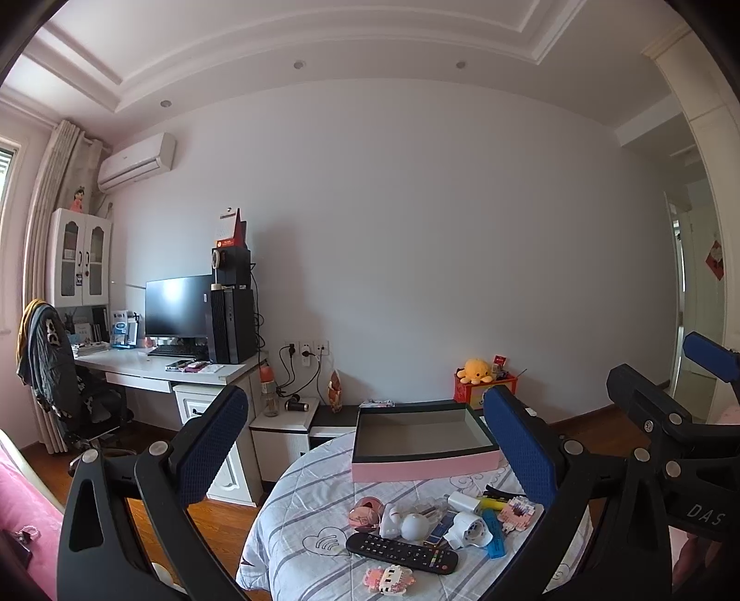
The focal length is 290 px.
How much is the distance from the white figurine at (x=407, y=523) to the open pink box at (x=423, y=444)? A rough figure will do. -> 0.3 m
depth from camera for the white plug adapter at (x=468, y=530)
A rough figure will do. -> 0.3 m
Give me the range from the camera to the pink compact at (x=366, y=509). A rough figure will do. -> 0.3 m
Let me know the depth of the white figurine at (x=407, y=523). A rough figure will do. -> 0.3 m
